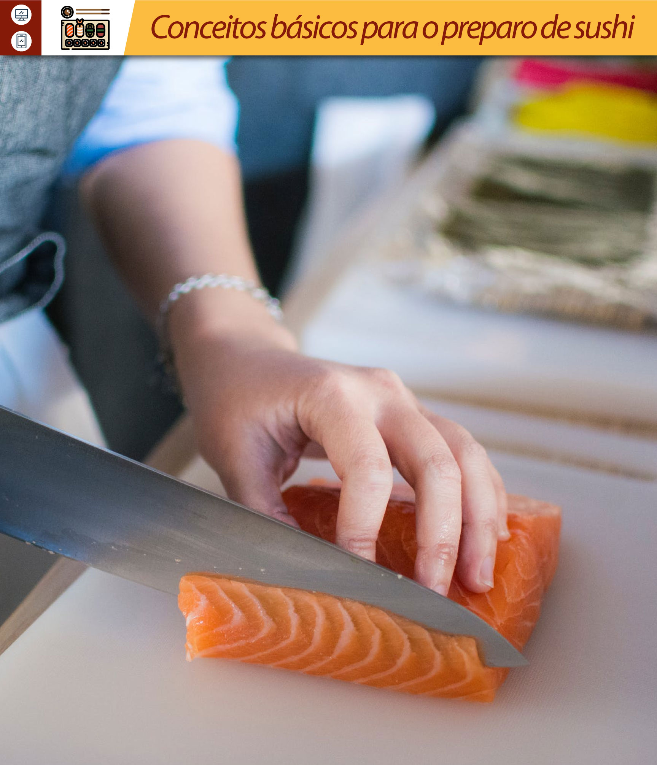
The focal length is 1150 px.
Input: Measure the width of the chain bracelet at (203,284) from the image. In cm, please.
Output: 5.2
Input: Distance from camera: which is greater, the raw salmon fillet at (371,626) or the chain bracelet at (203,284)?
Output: chain bracelet
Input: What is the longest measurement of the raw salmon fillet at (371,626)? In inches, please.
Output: 5.4
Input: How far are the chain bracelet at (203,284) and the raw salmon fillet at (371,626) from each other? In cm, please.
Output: 19.3
